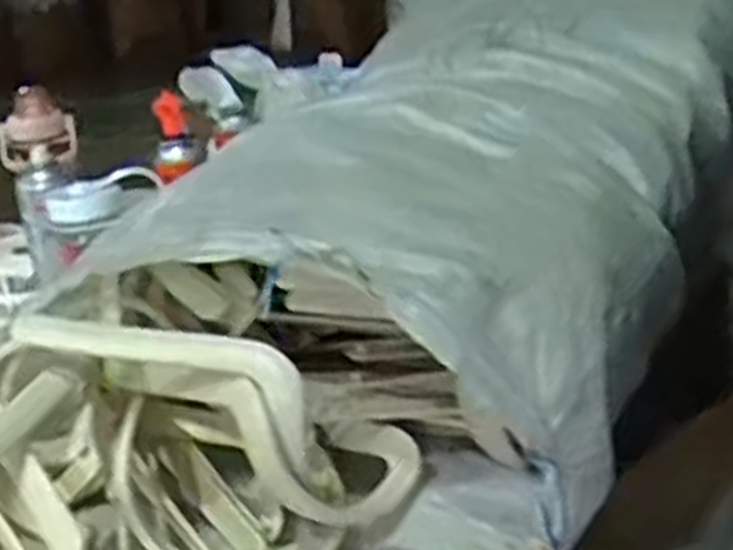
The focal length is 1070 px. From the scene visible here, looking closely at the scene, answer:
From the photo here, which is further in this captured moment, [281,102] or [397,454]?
[281,102]

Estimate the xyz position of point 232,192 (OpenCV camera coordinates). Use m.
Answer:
(-0.102, -0.063, 0.811)

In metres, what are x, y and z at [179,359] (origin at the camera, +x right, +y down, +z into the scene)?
(-0.116, 0.052, 0.657)

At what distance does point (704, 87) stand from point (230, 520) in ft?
2.019

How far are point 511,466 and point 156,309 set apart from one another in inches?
12.55

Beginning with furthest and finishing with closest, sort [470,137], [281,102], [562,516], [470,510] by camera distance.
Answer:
[281,102], [470,137], [470,510], [562,516]

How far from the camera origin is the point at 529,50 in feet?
3.358

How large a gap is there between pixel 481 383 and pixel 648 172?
30.5 cm

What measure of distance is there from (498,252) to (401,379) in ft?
0.493

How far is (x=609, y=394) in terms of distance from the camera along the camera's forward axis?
71.1 cm

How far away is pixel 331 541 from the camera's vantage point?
69.5 cm

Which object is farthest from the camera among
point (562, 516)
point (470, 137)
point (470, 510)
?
point (470, 137)

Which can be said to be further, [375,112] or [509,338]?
[375,112]

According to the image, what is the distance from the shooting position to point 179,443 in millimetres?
768

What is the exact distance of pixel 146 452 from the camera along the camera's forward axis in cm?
79.7

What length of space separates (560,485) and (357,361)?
216 mm

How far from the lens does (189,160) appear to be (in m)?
1.180

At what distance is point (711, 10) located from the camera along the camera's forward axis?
1.090 meters

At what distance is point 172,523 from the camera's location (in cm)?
70.8

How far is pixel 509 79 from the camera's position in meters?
0.926

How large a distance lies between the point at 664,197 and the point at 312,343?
304 mm

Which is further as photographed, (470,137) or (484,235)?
(470,137)

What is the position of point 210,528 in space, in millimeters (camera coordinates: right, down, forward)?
(-109, 176, 737)
